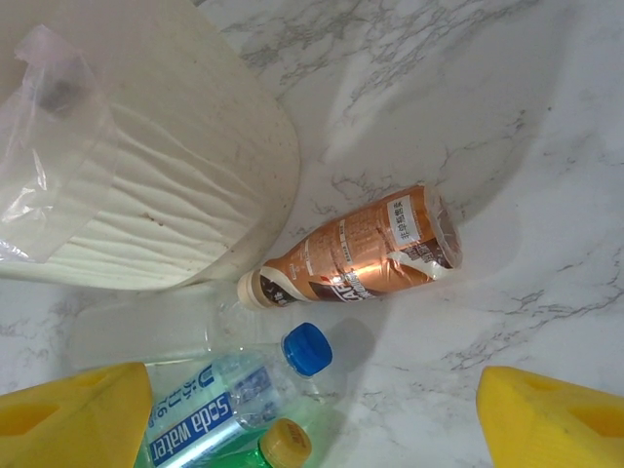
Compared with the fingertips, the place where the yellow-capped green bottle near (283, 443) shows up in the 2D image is lower.
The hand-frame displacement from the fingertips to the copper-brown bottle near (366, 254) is 3 cm to the right, 3 cm down and 13 cm forward.
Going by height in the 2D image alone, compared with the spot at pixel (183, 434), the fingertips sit higher.
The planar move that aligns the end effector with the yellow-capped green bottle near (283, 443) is 2 cm to the left and 14 cm down.
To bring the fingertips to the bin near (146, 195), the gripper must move 9 cm to the left, 0 cm up and 13 cm forward.
